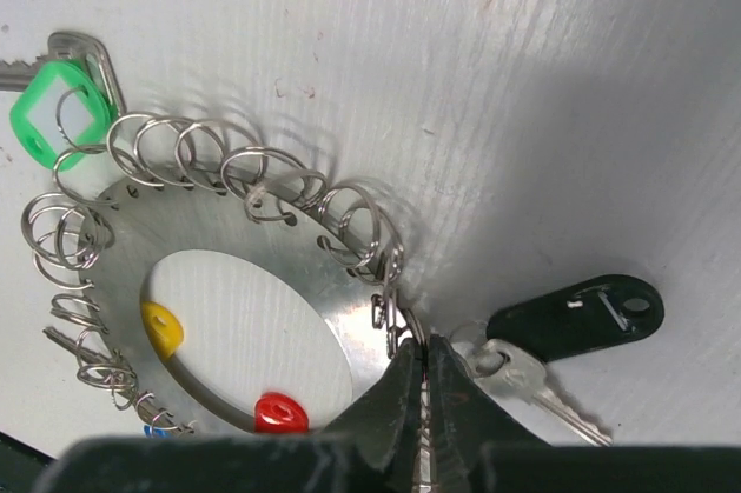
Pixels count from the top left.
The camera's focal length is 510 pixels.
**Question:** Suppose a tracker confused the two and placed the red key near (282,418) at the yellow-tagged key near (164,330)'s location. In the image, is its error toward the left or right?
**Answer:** Left

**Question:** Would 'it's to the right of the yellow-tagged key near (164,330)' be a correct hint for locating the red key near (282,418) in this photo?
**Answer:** Yes

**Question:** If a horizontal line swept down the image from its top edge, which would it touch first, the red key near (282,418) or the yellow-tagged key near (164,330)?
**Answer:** The yellow-tagged key

